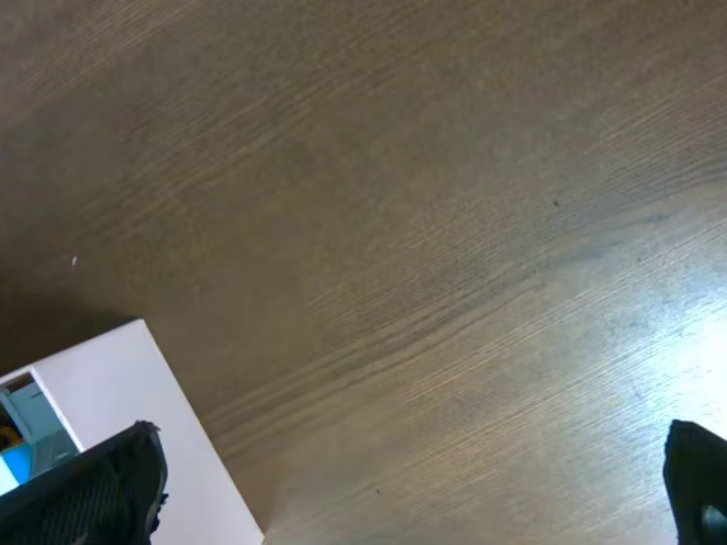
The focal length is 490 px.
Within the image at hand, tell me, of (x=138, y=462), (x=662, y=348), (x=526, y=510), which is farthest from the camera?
(x=526, y=510)

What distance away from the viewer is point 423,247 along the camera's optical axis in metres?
0.330

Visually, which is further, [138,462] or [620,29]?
[620,29]

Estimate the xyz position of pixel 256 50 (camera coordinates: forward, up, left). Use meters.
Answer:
(0.324, 0.144, 0.069)

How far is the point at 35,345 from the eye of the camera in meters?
0.365

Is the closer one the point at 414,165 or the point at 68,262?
the point at 414,165

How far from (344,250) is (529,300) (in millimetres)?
131

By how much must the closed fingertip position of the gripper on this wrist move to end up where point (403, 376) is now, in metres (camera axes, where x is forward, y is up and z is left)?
(0.249, -0.038, -0.021)

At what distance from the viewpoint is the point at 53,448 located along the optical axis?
29.9 cm

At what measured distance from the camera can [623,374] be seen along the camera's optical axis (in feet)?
1.080

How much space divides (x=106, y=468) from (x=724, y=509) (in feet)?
0.322

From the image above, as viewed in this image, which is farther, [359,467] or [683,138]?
[359,467]

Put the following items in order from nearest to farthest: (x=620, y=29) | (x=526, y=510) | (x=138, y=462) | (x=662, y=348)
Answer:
(x=138, y=462) < (x=620, y=29) < (x=662, y=348) < (x=526, y=510)

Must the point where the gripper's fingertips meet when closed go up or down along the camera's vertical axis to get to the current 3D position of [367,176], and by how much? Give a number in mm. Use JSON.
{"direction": "up", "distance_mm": 98}

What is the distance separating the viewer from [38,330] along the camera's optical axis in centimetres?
36.3

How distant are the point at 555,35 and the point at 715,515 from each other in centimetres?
30.6

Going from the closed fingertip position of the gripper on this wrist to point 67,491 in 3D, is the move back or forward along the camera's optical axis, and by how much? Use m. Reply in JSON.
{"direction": "back", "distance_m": 0.022}

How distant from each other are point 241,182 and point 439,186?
0.133 meters

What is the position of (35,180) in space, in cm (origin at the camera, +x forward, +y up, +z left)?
(34.9, 6.2, 22.2)

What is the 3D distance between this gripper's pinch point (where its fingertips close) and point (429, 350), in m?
0.249

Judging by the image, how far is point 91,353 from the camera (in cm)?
29.3

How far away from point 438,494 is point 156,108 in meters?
0.331

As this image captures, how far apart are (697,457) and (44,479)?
104 millimetres

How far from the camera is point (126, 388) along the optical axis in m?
0.306

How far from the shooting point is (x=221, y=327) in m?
0.351

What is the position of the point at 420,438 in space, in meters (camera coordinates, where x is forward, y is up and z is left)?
(0.348, -0.118, -0.041)

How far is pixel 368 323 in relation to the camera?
0.341 m
